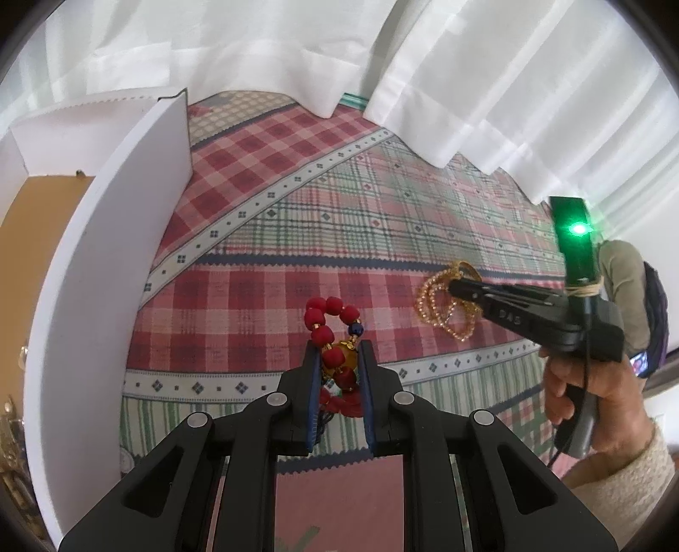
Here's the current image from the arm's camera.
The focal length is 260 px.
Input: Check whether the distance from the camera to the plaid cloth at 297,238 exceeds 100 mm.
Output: yes
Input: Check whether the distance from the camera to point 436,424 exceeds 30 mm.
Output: yes
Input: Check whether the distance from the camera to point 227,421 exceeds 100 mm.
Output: no
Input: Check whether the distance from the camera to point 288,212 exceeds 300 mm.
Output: no
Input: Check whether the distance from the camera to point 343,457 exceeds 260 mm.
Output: no
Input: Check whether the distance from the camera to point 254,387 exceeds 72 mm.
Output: yes
